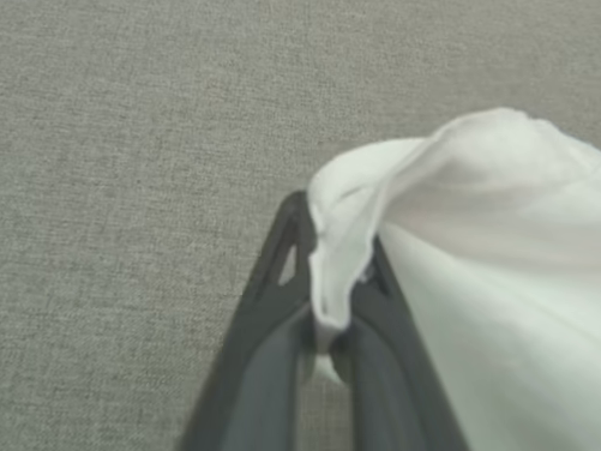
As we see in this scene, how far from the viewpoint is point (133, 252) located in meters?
0.19

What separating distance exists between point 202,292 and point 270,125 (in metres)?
0.08

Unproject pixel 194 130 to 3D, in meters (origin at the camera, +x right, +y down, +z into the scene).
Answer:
(-0.040, -0.037, 0.221)

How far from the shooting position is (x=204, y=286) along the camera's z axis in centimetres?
18.5

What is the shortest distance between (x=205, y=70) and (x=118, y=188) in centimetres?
7.3

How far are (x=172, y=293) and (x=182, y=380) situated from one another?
0.090 ft

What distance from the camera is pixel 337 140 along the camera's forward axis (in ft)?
0.75

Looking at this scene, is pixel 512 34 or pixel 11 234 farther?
pixel 512 34

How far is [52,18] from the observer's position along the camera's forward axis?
0.820 feet

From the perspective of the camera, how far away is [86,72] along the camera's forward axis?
0.23 metres

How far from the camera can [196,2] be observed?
0.28m

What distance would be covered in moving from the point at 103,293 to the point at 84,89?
0.301ft

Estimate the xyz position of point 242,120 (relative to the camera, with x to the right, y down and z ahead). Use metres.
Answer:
(-0.023, -0.042, 0.228)

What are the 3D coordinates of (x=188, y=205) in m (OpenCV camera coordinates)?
(-0.038, -0.007, 0.200)

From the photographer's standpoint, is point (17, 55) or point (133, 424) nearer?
point (133, 424)

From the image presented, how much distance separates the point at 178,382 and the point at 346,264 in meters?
0.10

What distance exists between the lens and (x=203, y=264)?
188 millimetres

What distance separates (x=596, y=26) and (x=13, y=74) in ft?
1.05

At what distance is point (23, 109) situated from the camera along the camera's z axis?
214 mm

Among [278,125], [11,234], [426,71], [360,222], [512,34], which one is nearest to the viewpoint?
[360,222]

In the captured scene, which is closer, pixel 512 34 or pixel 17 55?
pixel 17 55

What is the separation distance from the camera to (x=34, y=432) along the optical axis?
155 mm

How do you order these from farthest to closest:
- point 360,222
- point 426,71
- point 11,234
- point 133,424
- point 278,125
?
point 426,71 → point 278,125 → point 11,234 → point 133,424 → point 360,222
